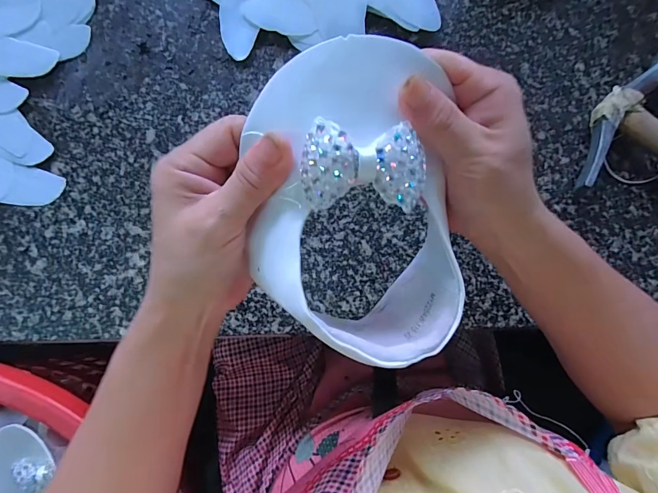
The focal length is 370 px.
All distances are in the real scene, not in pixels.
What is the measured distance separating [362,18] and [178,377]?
1.025 ft

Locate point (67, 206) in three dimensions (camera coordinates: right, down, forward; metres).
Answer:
(-0.219, -0.034, 0.309)

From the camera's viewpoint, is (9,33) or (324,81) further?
(9,33)

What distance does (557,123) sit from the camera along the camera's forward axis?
1.057ft

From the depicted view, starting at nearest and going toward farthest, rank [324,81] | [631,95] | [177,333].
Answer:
[324,81]
[177,333]
[631,95]

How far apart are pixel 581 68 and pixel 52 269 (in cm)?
48.7

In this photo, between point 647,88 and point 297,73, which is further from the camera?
point 647,88

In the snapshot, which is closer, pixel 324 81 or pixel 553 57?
pixel 324 81

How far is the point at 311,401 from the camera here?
41.6 cm

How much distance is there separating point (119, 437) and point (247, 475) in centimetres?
23.8

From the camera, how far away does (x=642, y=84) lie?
0.303 m

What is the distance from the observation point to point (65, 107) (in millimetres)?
317

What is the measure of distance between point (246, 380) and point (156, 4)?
0.379 m

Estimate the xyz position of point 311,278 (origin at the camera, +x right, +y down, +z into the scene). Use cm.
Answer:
(-1.4, 2.7, 30.7)

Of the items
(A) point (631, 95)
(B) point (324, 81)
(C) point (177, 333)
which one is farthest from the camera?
(A) point (631, 95)

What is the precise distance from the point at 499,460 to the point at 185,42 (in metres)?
0.393

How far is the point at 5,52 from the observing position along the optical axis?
12.25 inches

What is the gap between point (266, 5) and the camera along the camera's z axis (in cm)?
32.1

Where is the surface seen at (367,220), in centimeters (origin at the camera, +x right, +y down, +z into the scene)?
(3.2, -2.2, 31.3)

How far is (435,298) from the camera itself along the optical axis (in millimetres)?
196

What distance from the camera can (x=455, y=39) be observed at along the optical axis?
1.075ft

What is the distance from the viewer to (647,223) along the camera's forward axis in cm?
31.4

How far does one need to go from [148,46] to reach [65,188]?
0.469 ft
